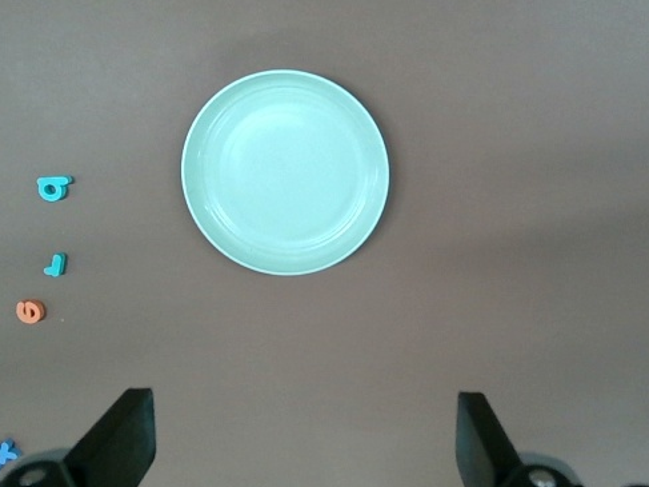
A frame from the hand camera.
I want to know how far the spot at pixel (211, 352) is from the spot at pixel (107, 342). (Unit: centimetres) Return JSON. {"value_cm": 11.6}
Which is the more distant of the spot at pixel (552, 138) and the spot at pixel (565, 460)? Return JSON. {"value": "spot at pixel (565, 460)"}
What's the depth to the spot at pixel (107, 342), in centimetres? Return JSON. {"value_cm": 58.3}
